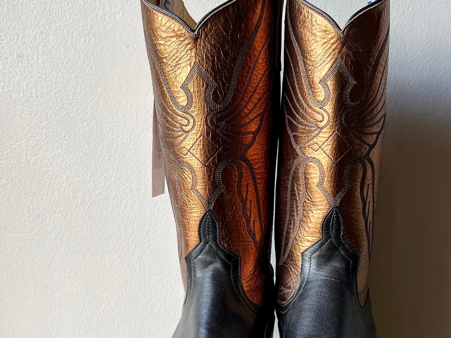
Input: What's the distance from my viewpoint to the boot shaft at (219, 113) in centimetres? Round it.
Output: 51
